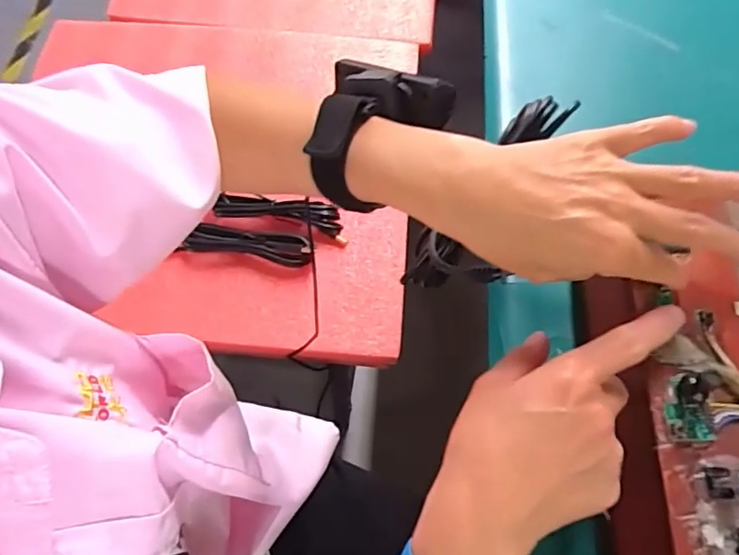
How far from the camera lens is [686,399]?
0.268 m

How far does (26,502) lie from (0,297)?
8.7 centimetres

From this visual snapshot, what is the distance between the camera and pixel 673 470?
26.4 cm

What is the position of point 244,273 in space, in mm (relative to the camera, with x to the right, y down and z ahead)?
(-137, -5, 606)

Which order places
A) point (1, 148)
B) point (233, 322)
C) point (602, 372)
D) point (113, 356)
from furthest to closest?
point (233, 322)
point (113, 356)
point (602, 372)
point (1, 148)

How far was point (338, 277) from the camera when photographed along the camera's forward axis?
610 millimetres

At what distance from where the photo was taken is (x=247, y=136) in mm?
311

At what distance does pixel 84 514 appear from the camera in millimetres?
236

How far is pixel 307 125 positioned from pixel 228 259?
0.338 m

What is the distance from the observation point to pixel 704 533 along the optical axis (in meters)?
0.249

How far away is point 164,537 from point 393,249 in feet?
1.332

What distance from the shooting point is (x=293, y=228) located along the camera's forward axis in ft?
2.063

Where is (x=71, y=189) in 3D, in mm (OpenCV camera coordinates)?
(-137, -40, 256)

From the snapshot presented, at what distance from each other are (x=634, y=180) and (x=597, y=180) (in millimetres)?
18

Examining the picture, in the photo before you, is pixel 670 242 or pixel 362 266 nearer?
pixel 670 242

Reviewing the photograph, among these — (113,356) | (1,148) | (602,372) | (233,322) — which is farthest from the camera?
(233,322)

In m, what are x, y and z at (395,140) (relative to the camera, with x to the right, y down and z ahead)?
(0.013, -0.070, 0.283)

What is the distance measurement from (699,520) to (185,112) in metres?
0.325

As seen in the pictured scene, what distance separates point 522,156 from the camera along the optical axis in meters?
0.262

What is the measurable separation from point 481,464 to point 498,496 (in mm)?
14

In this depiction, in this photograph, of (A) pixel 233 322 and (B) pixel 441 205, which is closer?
(B) pixel 441 205

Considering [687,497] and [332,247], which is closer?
[687,497]

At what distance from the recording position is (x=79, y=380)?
0.257 m
